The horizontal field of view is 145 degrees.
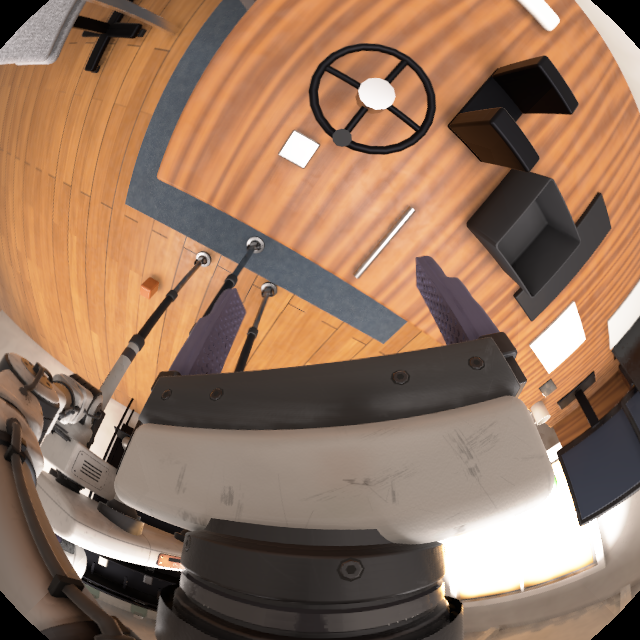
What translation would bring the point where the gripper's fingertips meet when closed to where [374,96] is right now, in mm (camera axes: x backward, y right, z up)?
(-55, 60, 237)

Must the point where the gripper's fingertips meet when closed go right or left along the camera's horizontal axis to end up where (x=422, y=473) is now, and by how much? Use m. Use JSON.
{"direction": "right", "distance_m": 0.016}

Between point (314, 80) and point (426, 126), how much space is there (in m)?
0.15

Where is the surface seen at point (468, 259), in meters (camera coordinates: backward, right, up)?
(-0.479, 0.326, 0.133)

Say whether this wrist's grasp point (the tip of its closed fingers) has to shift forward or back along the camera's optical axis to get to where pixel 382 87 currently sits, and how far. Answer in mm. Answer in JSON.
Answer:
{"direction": "forward", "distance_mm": 46}

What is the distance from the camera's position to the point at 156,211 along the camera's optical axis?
1.12m

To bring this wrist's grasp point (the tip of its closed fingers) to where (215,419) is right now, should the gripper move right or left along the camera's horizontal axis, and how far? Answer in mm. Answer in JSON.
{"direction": "left", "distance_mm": 31}

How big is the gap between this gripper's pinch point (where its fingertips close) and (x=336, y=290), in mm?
1282

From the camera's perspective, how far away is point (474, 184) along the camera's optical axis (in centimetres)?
37.8

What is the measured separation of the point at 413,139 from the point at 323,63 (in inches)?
5.84

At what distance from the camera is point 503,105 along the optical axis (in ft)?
0.84

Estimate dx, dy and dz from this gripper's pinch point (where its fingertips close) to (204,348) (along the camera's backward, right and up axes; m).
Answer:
(0.041, -0.058, -0.035)

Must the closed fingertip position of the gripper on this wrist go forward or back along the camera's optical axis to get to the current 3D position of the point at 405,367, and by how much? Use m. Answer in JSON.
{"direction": "back", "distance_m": 0.091}

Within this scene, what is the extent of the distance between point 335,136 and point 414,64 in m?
0.15

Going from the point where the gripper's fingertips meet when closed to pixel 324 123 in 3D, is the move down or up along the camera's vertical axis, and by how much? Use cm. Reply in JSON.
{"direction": "up", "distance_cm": 21.6}

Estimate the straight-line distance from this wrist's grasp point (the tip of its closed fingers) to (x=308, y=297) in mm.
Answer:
1312

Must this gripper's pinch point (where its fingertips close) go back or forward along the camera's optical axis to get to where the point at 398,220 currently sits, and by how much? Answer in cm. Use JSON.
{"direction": "forward", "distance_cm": 28.1}

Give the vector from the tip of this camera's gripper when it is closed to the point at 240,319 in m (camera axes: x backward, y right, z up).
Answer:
(-0.002, -0.053, -0.021)

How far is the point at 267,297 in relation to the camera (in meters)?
1.35

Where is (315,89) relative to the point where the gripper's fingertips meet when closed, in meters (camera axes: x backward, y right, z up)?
(-0.061, -0.008, 0.254)
